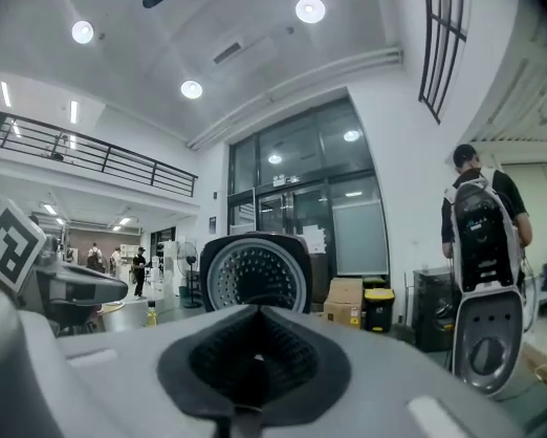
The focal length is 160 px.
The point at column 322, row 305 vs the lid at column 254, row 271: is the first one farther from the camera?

yes

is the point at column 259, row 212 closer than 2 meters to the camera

no

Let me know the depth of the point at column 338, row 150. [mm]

2977 millimeters

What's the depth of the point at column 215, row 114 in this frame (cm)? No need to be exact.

376 centimeters

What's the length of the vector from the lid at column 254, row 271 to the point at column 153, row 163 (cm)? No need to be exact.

464 centimeters

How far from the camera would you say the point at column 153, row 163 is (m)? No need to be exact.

3.40 meters

